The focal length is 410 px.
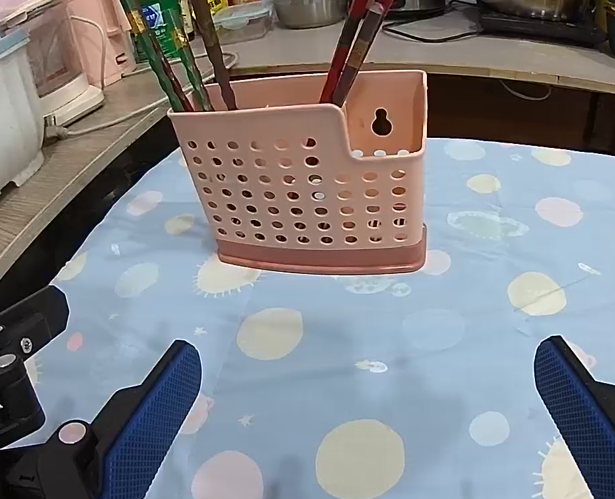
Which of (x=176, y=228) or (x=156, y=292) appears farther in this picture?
(x=176, y=228)

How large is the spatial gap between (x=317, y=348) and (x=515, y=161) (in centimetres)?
30.8

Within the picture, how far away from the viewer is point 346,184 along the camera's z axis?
0.281 meters

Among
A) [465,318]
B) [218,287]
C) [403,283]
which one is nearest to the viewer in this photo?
[465,318]

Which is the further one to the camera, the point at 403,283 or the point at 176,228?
the point at 176,228

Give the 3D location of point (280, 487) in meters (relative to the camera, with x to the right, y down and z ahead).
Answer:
(-0.020, 0.141, 0.217)

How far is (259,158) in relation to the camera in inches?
11.12

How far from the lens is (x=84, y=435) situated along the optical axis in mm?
72

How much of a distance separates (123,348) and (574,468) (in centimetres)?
33.8

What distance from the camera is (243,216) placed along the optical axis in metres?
0.330

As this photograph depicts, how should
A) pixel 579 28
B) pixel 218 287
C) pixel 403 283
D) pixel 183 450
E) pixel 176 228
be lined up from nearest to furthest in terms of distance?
pixel 183 450, pixel 403 283, pixel 218 287, pixel 176 228, pixel 579 28

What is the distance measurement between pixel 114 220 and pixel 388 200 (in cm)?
33.5

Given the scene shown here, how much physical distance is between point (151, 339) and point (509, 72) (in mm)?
615

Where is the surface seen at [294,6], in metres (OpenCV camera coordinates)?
(-0.046, -0.551, 0.831)

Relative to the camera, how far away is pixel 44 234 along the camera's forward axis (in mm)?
440

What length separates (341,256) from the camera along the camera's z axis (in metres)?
0.330

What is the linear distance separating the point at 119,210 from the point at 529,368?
0.461 m

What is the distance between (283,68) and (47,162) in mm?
423

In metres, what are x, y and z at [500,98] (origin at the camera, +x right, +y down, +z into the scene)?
(0.351, -0.280, 0.668)

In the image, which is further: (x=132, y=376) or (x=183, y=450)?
(x=132, y=376)

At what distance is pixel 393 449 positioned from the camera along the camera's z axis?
222 millimetres

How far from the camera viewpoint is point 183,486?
0.737ft

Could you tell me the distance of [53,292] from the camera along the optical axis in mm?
145
